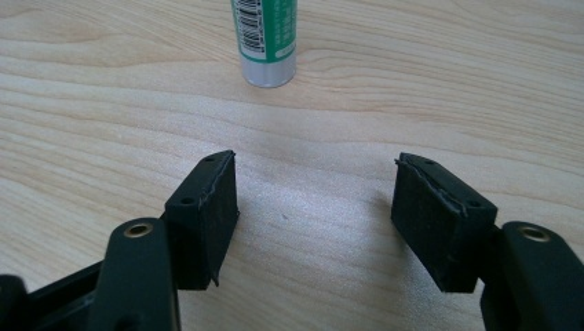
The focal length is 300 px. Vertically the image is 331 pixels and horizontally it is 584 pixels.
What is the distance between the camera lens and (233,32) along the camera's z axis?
15.6 cm

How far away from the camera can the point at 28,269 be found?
97 millimetres

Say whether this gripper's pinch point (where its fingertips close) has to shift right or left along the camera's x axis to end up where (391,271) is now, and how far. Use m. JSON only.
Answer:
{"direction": "right", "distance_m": 0.024}

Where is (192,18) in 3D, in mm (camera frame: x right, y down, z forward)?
(-54, -79, 161)

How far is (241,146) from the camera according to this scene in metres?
0.12

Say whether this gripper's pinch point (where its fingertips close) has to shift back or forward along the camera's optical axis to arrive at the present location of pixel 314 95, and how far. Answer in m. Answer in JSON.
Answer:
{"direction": "forward", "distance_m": 0.023}

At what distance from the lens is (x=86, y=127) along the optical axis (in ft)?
0.41

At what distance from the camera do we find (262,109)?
0.13m

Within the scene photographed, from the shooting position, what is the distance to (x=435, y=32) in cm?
15.8

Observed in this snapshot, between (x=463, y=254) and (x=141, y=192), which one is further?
(x=141, y=192)

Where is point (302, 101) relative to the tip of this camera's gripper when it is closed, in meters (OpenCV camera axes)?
(-0.004, -0.035, 0.021)

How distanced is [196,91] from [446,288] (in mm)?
121

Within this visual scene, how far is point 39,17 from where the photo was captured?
16.0 cm

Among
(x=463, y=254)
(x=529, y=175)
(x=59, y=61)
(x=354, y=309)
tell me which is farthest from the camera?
(x=59, y=61)

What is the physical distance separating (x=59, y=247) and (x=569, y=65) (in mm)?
234

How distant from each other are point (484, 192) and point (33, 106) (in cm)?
19.1

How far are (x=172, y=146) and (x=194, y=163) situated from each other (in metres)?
0.01

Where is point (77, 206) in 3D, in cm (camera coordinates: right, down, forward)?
(-7.8, 1.5, 10.8)

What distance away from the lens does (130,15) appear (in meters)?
0.16

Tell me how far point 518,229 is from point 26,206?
151 millimetres

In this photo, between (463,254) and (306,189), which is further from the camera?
(306,189)

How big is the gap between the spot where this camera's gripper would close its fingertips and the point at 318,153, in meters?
0.01

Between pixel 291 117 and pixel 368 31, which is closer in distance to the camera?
pixel 291 117

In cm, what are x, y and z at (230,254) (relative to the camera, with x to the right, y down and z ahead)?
(-2.0, 3.0, 10.1)

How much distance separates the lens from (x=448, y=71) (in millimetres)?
144

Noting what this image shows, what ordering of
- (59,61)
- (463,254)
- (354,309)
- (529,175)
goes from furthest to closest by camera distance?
(59,61), (529,175), (354,309), (463,254)

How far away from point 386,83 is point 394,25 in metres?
0.04
